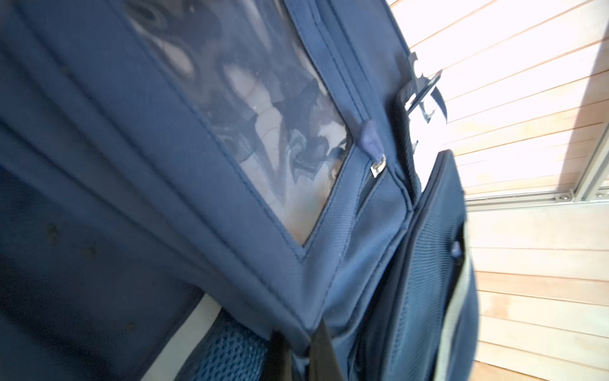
- How far does the spot at pixel x=507, y=168 lie from the point of view of this shot? Use cm. A rough figure will do. Write numbers in words.
- Fifty-eight centimetres
- Camera distance of the spot at pixel x=513, y=360? Use cm. A rough figure will do. Write numbers in words.
- Fifty-nine centimetres
- How far does the spot at pixel x=485, y=88 lie from the point of view of this shot? Use cm. A rough figure will do. Write numbers in words.
- Forty centimetres
- What is the depth value of the spot at pixel x=487, y=40? Use cm. A rough figure will do. Write numbers in words.
- Thirty-three centimetres
- Find the depth of the spot at pixel x=500, y=117. Use cm. A rough figure will do. Write numbers in words.
- Forty-five centimetres
- Guess how far the spot at pixel x=520, y=327 is from the lens. Use cm. A rough figure will do. Write numbers in words.
- Sixty centimetres
- What distance is the spot at pixel x=506, y=276 from the camera at? Use cm. A rough figure will do. Write numbers in words.
- Sixty-five centimetres
- Give me the direct distance from the spot at pixel x=507, y=168 to the spot at pixel x=485, y=88. Use cm. A rough figure will do. Write numbers in words.
- Thirty-one centimetres
